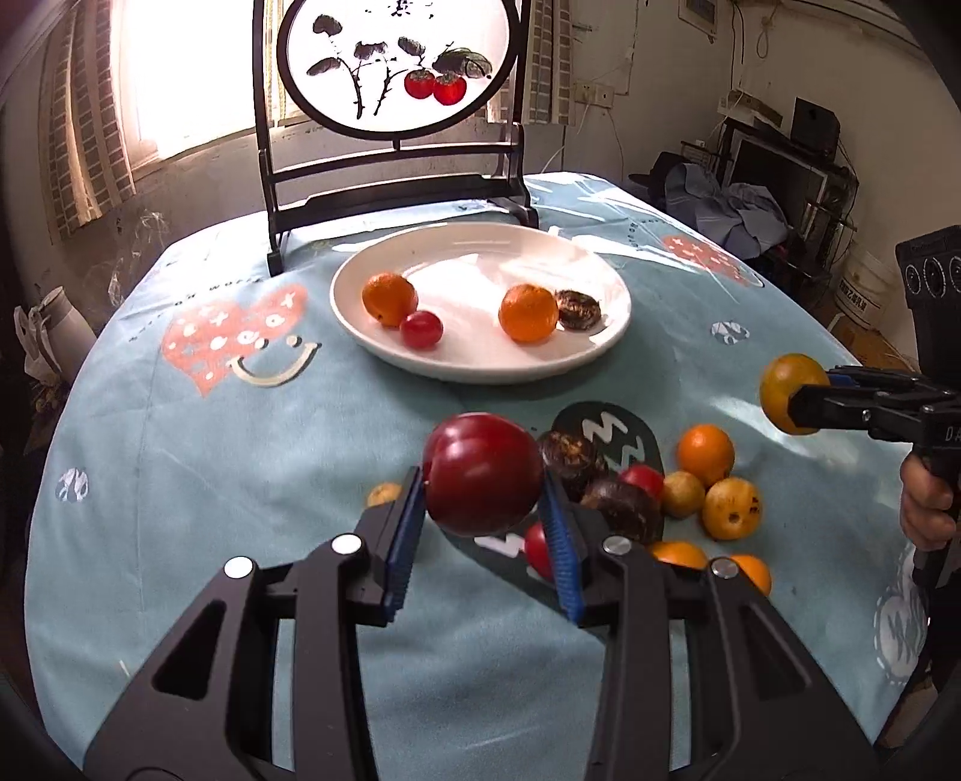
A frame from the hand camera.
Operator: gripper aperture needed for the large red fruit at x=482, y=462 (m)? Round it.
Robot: Somewhere near 0.04 m.
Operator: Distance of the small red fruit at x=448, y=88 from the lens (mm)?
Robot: Approximately 356 mm.
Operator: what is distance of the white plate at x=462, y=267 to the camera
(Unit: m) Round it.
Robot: Close to 0.37 m.
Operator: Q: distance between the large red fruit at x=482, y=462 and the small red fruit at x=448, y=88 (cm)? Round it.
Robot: Close to 47 cm.
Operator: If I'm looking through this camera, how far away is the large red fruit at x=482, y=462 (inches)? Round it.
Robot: It's roughly 4 in from the lens.
